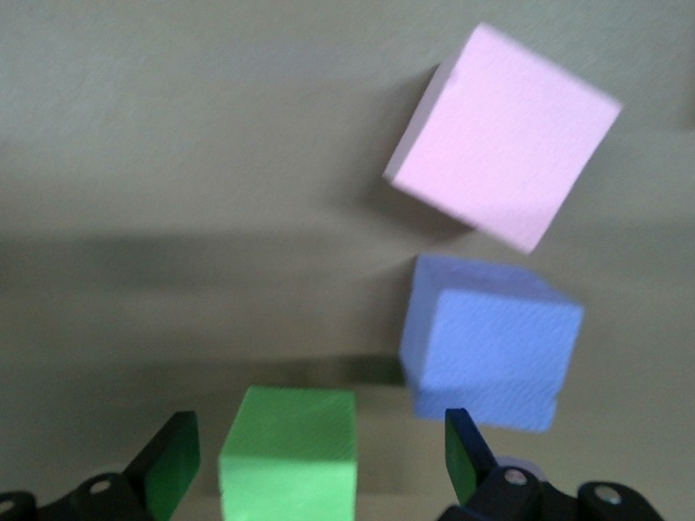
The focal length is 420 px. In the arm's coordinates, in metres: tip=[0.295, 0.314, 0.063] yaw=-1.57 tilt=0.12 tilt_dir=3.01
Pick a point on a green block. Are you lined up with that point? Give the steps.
Green block: at (288, 453)
Where the gripper would land: (331, 342)
Error right in the image: about -0.015 m
Error up in the image: about -0.022 m
Image right, in the arm's axes = (cos(yaw), sin(yaw)) = (cos(-1.57), sin(-1.57)) = (0.001, -1.000)
Image up, in the arm's axes = (-sin(yaw), cos(yaw)) = (1.000, 0.001)
Move = error right * image right + error up * image up = -0.015 * (0.001, -1.000) + (-0.022) * (1.000, 0.001) = (-0.022, 0.015) m
New position = tip + move = (0.295, 0.314) + (-0.022, 0.015) = (0.273, 0.329) m
Length of the move = sqrt((-0.022)^2 + 0.015^2) = 0.027 m
Lined up (within 0.02 m)? 0.027 >= 0.02, so no
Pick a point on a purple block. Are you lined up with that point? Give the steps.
Purple block: at (490, 338)
Where the gripper would land: (331, 342)
Error right in the image: about 0.067 m
Error up in the image: about 0.027 m
Image right, in the arm's axes = (cos(yaw), sin(yaw)) = (cos(-1.57), sin(-1.57)) = (0.001, -1.000)
Image up, in the arm's axes = (-sin(yaw), cos(yaw)) = (1.000, 0.001)
Move = error right * image right + error up * image up = 0.067 * (0.001, -1.000) + 0.027 * (1.000, 0.001) = (0.027, -0.067) m
New position = tip + move = (0.295, 0.314) + (0.027, -0.067) = (0.322, 0.247) m
Length of the move = sqrt(0.027^2 + (-0.067)^2) = 0.072 m
Lined up (within 0.02 m)? 0.072 >= 0.02, so no
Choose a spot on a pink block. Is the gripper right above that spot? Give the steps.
Pink block: at (501, 136)
Where the gripper would land: (331, 342)
Error right in the image: about 0.064 m
Error up in the image: about 0.104 m
Image right, in the arm's axes = (cos(yaw), sin(yaw)) = (cos(-1.57), sin(-1.57)) = (0.001, -1.000)
Image up, in the arm's axes = (-sin(yaw), cos(yaw)) = (1.000, 0.001)
Move = error right * image right + error up * image up = 0.064 * (0.001, -1.000) + 0.104 * (1.000, 0.001) = (0.104, -0.064) m
New position = tip + move = (0.295, 0.314) + (0.104, -0.064) = (0.399, 0.250) m
Length of the move = sqrt(0.104^2 + (-0.064)^2) = 0.122 m
Lined up (within 0.02 m)? 0.122 >= 0.02, so no
